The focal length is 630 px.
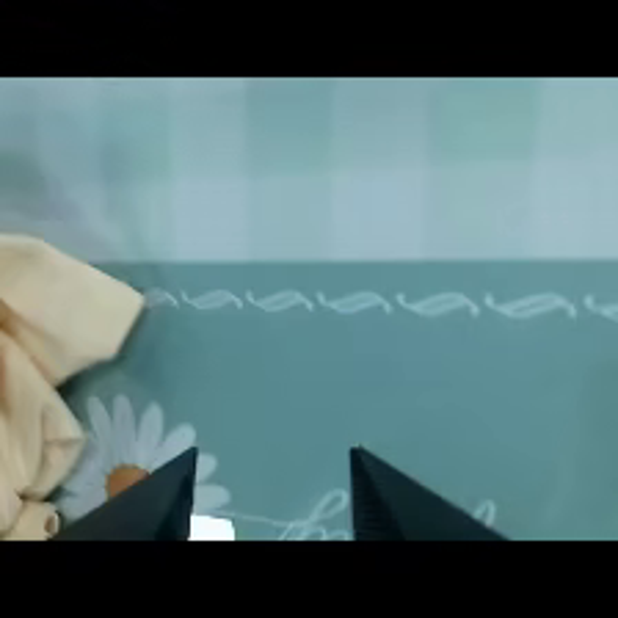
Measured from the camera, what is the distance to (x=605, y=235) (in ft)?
0.77

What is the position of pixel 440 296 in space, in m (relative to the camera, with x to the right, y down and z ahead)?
(0.072, -0.020, 0.265)

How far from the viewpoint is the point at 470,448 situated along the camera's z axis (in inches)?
10.75

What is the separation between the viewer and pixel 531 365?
256 mm

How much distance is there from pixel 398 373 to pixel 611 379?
82 mm

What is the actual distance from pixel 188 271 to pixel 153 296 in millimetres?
26

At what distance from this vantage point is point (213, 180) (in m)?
0.30

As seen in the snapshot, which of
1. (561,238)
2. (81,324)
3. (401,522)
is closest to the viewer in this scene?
(401,522)

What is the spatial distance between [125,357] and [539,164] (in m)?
0.22

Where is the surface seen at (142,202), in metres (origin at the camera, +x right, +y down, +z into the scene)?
(-0.063, -0.071, 0.317)

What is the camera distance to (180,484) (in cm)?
16.5

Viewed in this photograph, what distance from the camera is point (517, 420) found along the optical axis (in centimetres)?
26.4

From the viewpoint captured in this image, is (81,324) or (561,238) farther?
(81,324)

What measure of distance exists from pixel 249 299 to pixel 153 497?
0.532ft

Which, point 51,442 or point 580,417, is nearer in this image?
point 580,417

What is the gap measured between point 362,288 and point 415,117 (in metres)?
0.07

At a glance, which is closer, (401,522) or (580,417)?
(401,522)

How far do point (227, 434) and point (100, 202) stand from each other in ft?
0.45

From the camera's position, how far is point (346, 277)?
28.0 centimetres

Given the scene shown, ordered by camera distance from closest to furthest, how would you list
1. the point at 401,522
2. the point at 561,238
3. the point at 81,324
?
the point at 401,522 → the point at 561,238 → the point at 81,324

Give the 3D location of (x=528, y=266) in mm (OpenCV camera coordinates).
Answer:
(102, -30, 248)

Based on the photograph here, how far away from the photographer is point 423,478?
28.7cm

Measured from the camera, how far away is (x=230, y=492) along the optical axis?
336 mm
